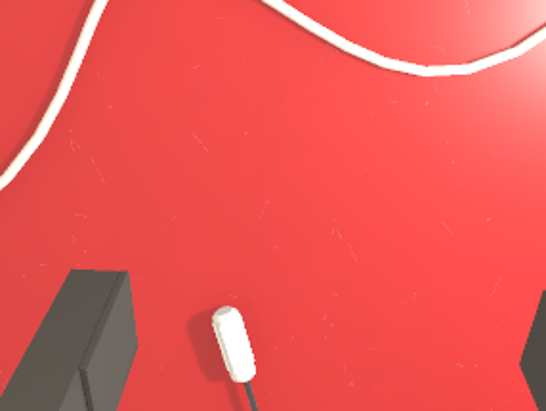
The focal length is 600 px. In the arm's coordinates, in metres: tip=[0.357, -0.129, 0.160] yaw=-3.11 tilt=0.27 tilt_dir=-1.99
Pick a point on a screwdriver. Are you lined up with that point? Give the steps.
Screwdriver: pixel (239, 358)
Going straight down, the gripper lands at: (258, 125)
Gap right in the picture ≈ -0.010 m
Gap up in the picture ≈ -0.146 m
Picture right, in the arm's axes = (cos(yaw), sin(yaw)) = (cos(-3.11), sin(-3.11)) = (-1.000, -0.032)
Picture up, in the arm's axes = (-sin(yaw), cos(yaw)) = (0.032, -1.000)
Move = gap right × picture right + gap up × picture up = -0.010 × (-1.000, -0.032) + (-0.146) × (0.032, -1.000) = (0.005, 0.146) m
Goal = tip + move = (0.357, -0.129) + (0.005, 0.146) = (0.362, 0.017) m
Distance to move = √(0.005² + 0.146²) = 0.146 m
Lined up (within 0.02 m)? 0.146 ≥ 0.02, so no
